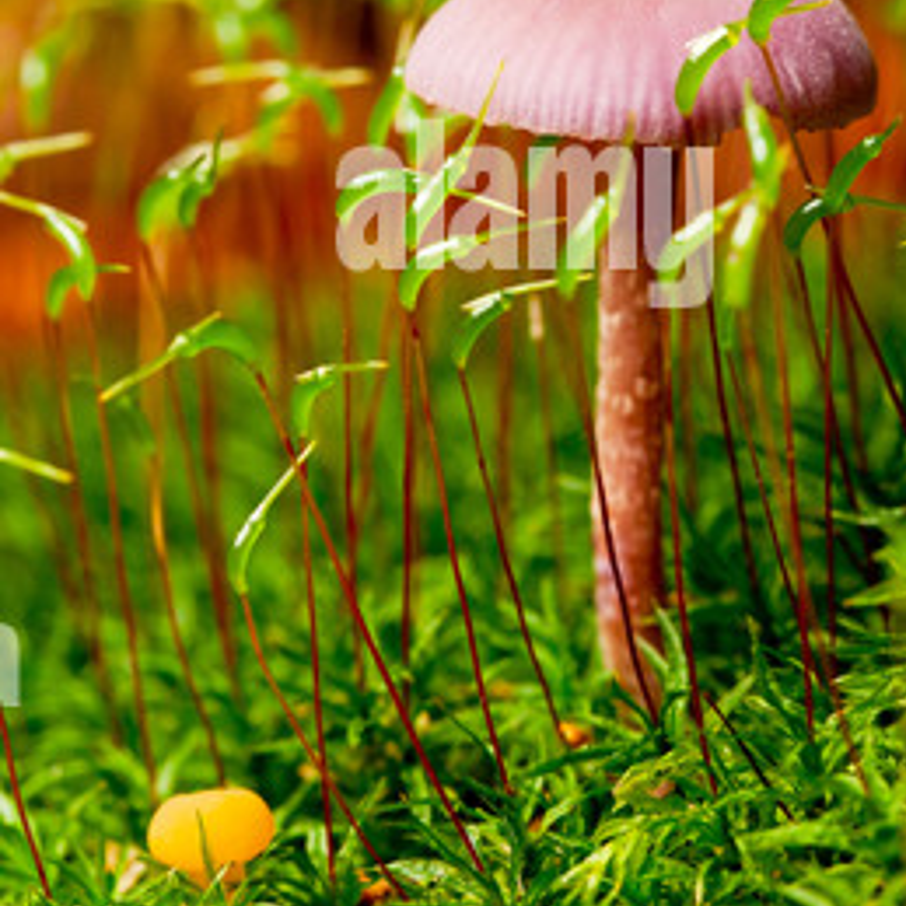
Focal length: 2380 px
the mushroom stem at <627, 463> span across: 0.2 in
